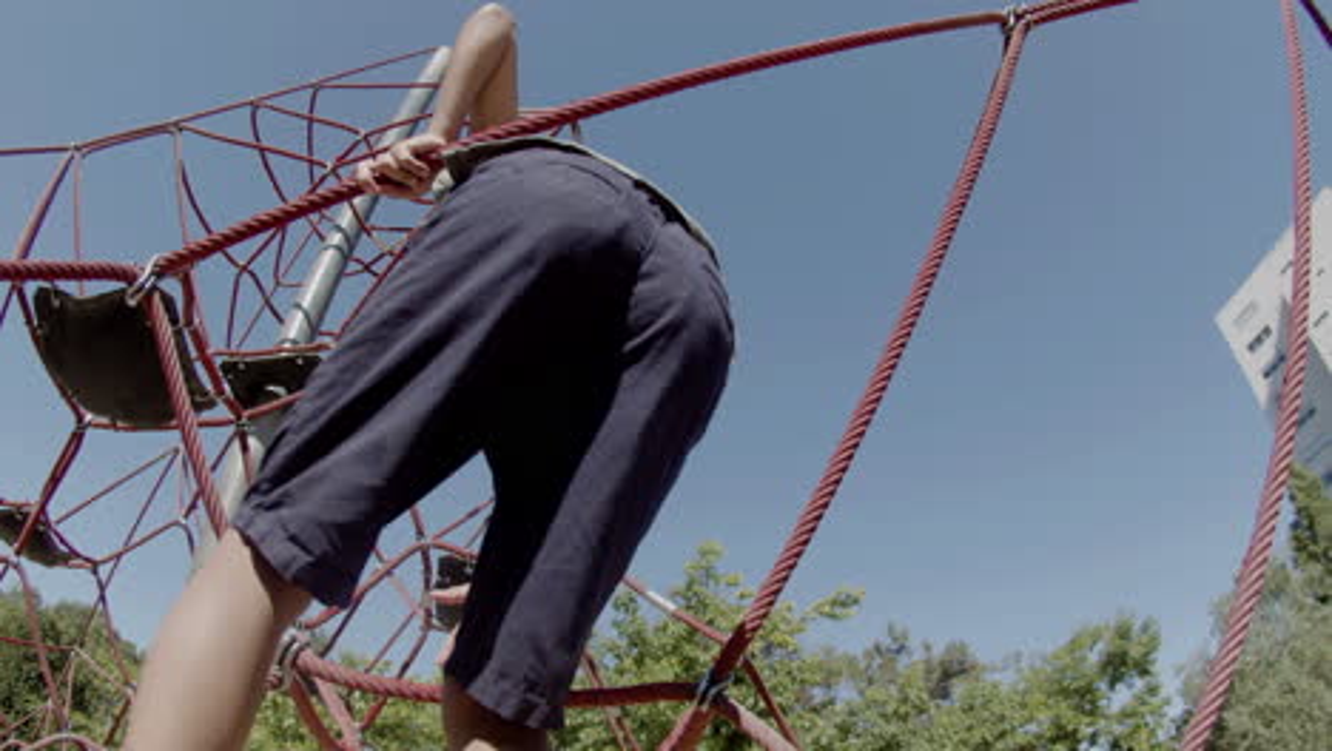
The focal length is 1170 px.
Find the true width of the navy blue shorts. [centimetres]
35 centimeters or so.
Which is the closer of the two, the metal pole or the navy blue shorts?
It looks like the navy blue shorts is nearer.
